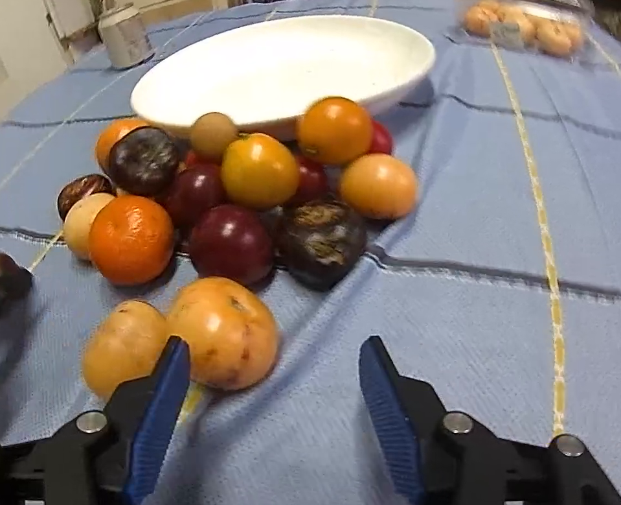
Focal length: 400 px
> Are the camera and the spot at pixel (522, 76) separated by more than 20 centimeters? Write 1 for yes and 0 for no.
1
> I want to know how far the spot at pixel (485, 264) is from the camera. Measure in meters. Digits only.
0.181
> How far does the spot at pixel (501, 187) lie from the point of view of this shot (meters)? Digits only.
0.216
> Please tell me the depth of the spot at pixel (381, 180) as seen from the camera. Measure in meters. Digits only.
0.191
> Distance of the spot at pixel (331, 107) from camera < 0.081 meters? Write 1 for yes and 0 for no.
0
